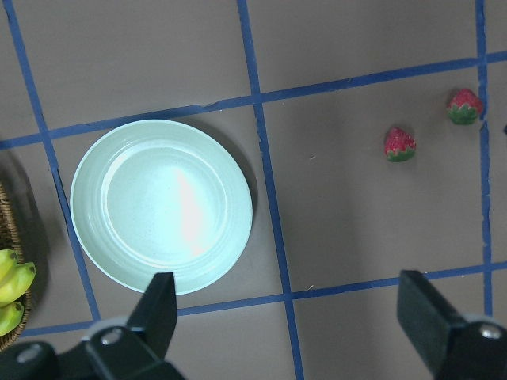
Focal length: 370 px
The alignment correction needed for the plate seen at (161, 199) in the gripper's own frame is 5.1 inches to the left and 1.1 inches down.
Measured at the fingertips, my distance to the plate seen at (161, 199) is 11.4 inches.
